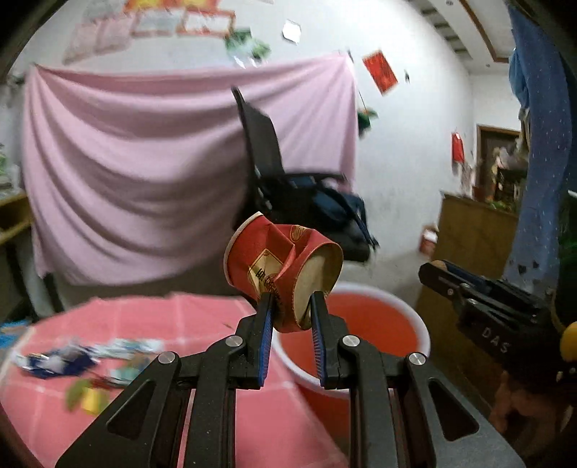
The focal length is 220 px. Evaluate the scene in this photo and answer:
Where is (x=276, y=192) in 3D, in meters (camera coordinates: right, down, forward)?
(-0.034, -0.140, 0.594)

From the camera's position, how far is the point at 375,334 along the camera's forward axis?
0.415 meters

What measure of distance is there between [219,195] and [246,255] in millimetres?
886

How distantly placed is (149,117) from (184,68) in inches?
11.71

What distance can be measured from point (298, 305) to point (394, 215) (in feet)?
6.034

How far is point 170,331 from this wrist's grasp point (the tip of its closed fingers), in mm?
215

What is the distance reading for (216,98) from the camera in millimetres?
786

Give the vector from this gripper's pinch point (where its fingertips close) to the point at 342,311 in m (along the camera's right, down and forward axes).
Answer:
(0.113, 0.111, 0.314)

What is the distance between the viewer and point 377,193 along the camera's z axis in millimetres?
1514

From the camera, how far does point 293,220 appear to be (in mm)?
578

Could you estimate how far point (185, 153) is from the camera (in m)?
0.810

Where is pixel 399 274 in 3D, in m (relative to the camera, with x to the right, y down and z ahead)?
(0.884, 0.252, 1.611)

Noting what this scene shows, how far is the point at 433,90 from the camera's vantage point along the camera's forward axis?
1576mm

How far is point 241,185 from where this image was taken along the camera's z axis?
97.9 centimetres

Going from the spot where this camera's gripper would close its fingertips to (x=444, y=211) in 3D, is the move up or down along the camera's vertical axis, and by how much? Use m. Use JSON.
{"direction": "up", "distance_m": 0.162}

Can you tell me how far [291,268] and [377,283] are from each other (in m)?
1.512

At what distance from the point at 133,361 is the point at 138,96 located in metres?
0.972

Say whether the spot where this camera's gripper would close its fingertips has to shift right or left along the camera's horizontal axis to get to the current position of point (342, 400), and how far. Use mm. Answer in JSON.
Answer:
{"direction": "right", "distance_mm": 65}

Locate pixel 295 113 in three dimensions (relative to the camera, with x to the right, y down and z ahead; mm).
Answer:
(33, -664, 999)

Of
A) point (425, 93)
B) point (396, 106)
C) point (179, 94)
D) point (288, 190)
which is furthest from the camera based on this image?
point (425, 93)

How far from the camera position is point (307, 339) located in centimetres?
41.9

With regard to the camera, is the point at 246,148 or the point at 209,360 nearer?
the point at 209,360

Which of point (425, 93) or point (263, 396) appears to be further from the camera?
point (425, 93)

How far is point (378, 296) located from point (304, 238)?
1.192ft

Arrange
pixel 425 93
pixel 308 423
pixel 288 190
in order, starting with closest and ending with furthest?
pixel 308 423, pixel 288 190, pixel 425 93

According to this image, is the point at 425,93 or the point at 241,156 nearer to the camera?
the point at 241,156

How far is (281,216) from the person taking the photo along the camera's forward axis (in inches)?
22.84
